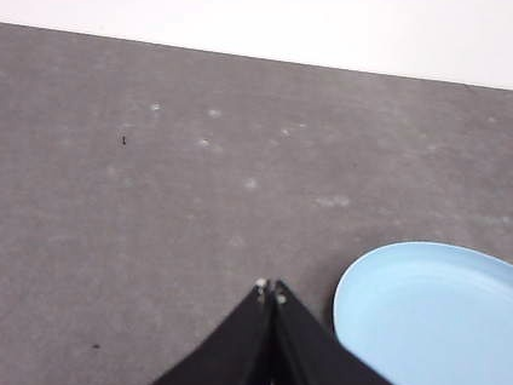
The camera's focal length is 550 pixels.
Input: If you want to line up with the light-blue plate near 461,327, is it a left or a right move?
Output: Right
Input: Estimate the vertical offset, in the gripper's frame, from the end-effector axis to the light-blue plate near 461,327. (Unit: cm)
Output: 16.3 cm down
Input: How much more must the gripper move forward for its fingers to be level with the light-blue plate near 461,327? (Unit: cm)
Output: About 22.6 cm
